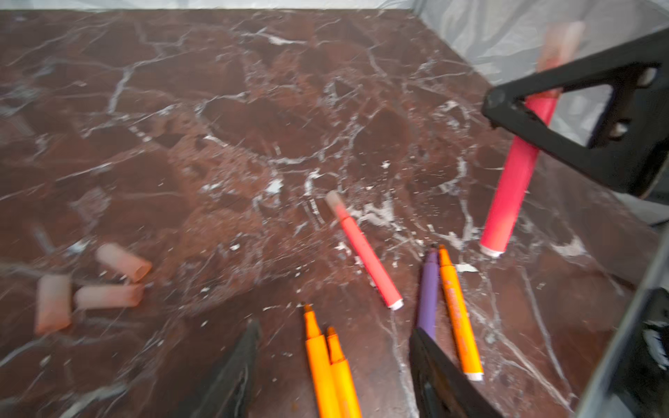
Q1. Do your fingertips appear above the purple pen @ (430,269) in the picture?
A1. no

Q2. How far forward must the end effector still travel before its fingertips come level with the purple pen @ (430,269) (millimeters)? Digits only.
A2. 137

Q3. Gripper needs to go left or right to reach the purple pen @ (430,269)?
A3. right

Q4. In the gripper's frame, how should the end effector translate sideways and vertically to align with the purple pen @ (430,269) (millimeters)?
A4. right: 108; down: 81

